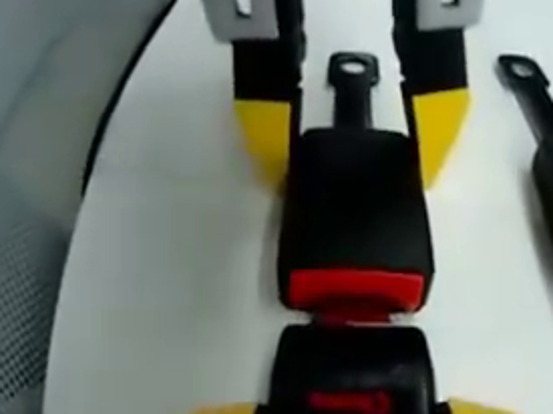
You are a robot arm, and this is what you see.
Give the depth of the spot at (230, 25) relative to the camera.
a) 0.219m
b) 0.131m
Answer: b) 0.131m
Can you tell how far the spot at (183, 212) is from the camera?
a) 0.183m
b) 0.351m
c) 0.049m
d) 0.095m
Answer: a) 0.183m
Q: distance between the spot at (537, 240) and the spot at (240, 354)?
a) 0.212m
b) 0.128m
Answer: b) 0.128m
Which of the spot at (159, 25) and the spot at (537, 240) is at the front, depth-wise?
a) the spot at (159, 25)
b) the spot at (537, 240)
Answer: b) the spot at (537, 240)
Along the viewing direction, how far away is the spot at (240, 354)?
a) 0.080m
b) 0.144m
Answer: b) 0.144m
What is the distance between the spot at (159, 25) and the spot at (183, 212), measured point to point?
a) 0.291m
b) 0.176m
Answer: b) 0.176m
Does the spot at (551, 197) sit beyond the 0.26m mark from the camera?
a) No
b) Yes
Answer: a) No
